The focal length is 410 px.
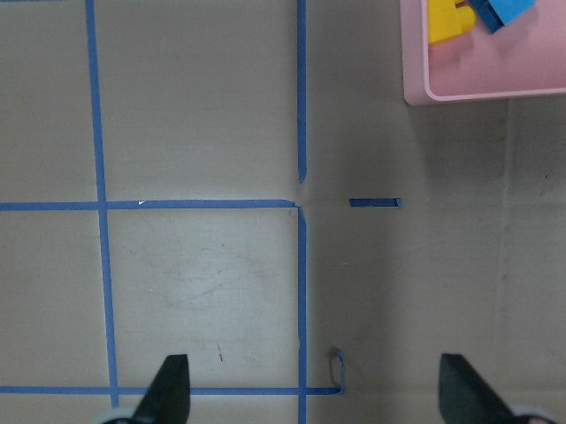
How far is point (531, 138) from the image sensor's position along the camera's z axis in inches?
18.68

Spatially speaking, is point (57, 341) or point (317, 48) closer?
point (317, 48)

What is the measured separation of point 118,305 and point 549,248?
0.53 meters

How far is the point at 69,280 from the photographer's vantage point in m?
0.51

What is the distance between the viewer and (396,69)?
1.536 ft

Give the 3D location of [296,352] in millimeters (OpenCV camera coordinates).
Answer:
(14, 174, 512)

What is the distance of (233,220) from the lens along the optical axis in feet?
1.62

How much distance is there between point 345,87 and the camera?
0.47 meters

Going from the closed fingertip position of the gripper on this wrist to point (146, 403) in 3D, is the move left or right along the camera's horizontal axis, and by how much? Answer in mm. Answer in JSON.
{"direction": "left", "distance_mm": 51}

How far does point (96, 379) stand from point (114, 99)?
0.35 m

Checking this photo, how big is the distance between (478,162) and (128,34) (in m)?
0.43

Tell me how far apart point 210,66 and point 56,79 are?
0.18 meters

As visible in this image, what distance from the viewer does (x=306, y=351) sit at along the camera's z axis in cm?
51.2

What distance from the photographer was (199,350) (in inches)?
20.26

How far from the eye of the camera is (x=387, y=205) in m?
0.49

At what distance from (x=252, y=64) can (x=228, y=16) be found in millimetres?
59

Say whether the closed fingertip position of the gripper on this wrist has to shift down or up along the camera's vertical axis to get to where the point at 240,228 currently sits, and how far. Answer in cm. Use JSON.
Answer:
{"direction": "up", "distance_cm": 4.0}

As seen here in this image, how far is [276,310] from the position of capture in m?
0.51

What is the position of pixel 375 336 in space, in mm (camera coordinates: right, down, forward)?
(112, 153, 508)

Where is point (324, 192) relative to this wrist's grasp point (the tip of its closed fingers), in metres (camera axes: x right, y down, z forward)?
(0.034, -0.083, 0.327)

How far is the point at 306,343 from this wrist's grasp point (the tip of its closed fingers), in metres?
0.37

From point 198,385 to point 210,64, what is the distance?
39.4 centimetres

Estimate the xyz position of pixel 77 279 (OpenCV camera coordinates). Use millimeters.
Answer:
(-257, 81, 506)

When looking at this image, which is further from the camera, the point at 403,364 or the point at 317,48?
the point at 403,364
